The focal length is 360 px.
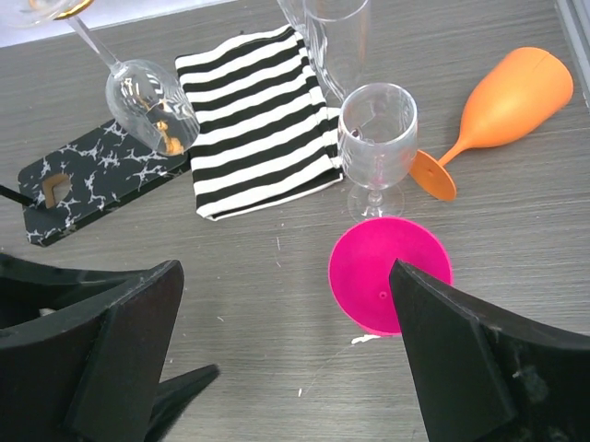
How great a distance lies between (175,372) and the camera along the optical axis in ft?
1.39

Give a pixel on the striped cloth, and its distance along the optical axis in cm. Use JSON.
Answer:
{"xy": [258, 120], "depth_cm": 50.7}

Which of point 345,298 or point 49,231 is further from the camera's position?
point 49,231

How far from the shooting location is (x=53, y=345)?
70mm

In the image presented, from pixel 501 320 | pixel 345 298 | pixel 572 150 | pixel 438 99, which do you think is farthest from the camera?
pixel 438 99

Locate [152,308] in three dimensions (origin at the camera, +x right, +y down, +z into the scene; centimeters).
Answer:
(-4.5, 2.8, 11.8)

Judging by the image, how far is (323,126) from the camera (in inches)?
18.53

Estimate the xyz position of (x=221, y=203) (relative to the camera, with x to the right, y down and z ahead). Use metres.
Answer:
(-0.088, -0.029, 0.468)

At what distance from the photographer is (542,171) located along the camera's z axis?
411 mm

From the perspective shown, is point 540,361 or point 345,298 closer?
point 540,361

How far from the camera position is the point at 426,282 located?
0.12m

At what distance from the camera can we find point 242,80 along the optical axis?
535 millimetres

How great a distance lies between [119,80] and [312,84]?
0.889ft

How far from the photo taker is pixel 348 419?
371 millimetres

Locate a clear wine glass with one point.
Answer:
[376, 138]

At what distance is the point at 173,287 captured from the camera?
14.0 cm

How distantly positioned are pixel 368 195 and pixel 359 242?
0.17m

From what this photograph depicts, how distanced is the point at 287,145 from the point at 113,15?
18.03 inches

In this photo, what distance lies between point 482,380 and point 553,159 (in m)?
0.44
